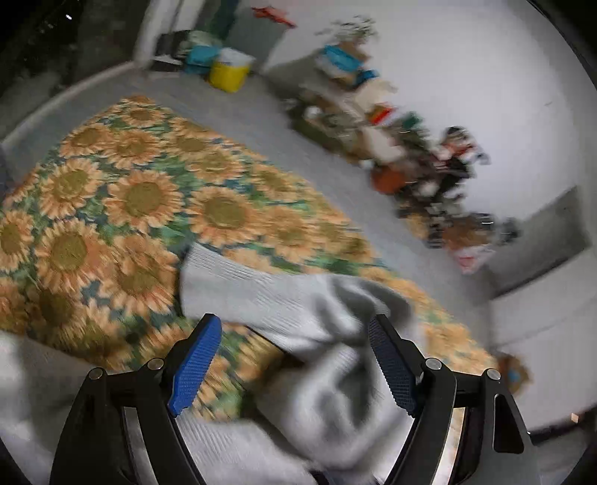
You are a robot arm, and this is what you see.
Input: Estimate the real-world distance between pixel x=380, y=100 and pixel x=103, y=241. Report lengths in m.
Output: 2.098 metres
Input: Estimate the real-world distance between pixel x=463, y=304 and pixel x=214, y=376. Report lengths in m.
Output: 2.834 metres
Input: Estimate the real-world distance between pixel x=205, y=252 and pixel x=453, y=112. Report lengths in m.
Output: 2.435 metres
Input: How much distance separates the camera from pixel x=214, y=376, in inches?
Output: 6.8 inches
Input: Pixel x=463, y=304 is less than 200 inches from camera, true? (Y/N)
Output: Y
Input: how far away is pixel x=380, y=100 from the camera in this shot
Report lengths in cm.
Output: 153.7 centimetres
